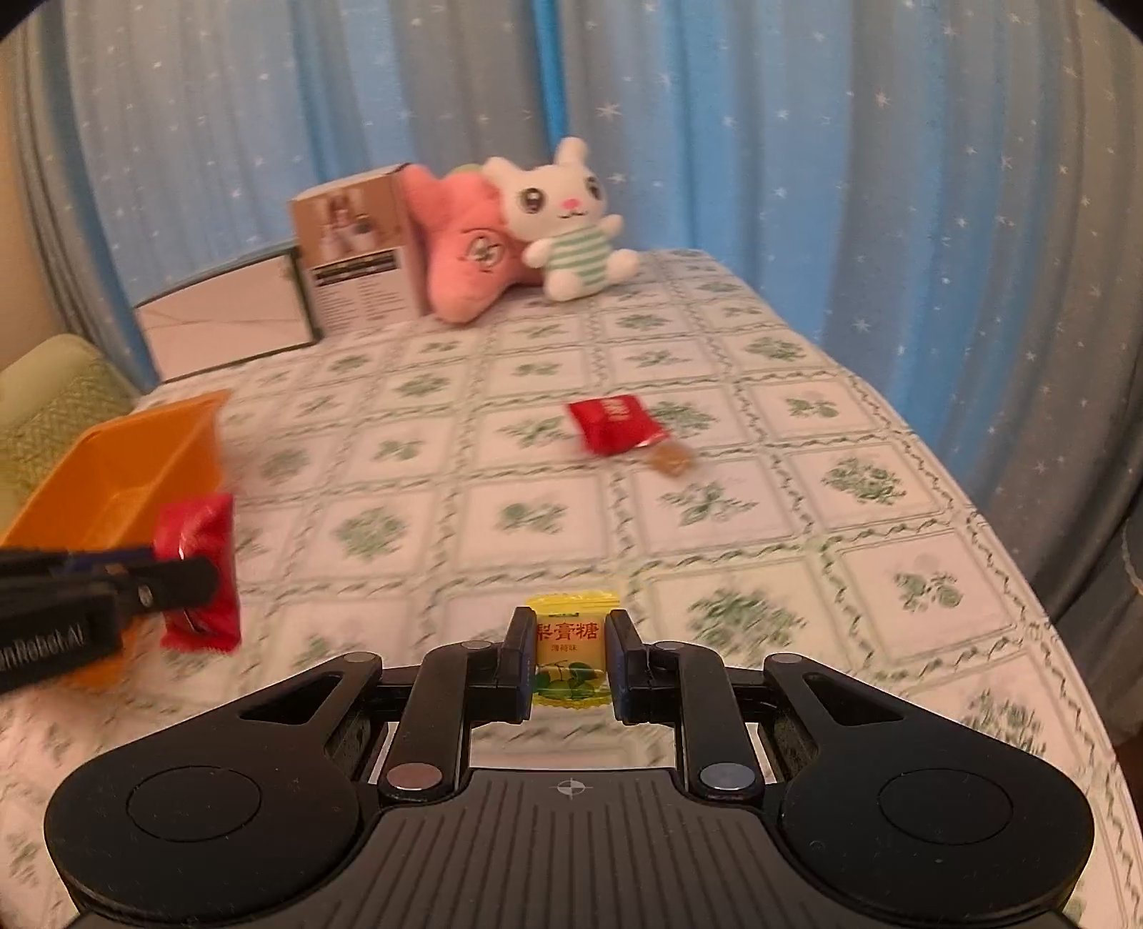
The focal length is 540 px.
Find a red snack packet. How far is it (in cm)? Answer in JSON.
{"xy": [616, 424], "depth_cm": 33.0}
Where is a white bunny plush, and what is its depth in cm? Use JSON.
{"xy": [553, 208], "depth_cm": 50.2}
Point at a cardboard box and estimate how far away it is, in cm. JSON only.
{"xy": [363, 266], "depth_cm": 54.8}
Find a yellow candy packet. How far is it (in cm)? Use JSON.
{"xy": [569, 620], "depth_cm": 13.4}
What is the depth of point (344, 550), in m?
0.298
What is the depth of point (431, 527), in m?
0.307
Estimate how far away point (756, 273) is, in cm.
76.0
